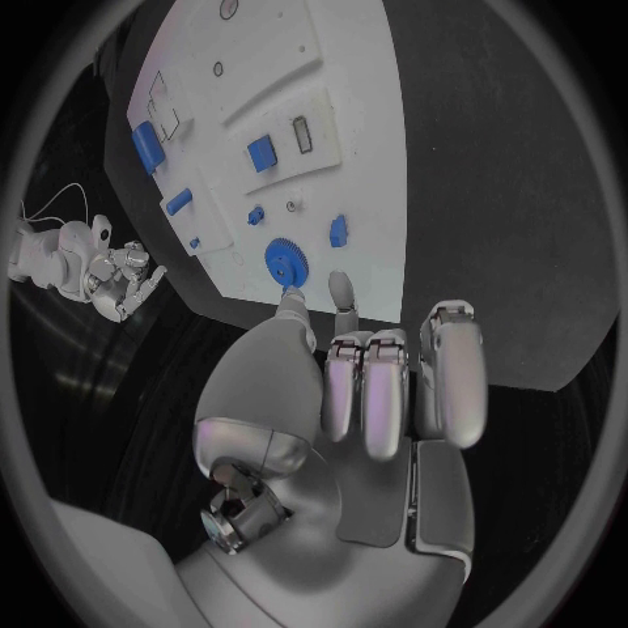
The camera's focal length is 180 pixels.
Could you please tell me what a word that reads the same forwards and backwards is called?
A word that reads the same in both directions is called a palindrome.
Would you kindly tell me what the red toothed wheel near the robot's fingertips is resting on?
The toothed wheel near the fingertips is actually blue rather than red, and it is on the pale work surface.
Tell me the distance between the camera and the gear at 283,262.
The depth is 20.0 centimeters.
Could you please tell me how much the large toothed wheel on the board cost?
I'm afraid the photo can't show what the toothed wheel cost.
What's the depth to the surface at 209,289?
Approximately 39.5 centimeters.
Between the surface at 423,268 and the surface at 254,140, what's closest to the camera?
The surface at 254,140 is closer to the camera.
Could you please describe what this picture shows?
A silvery robot hand reaches towards a pale work surface holding several blue parts, including a toothed wheel and some blocks, with another robot hand visible on the left against a dark background.
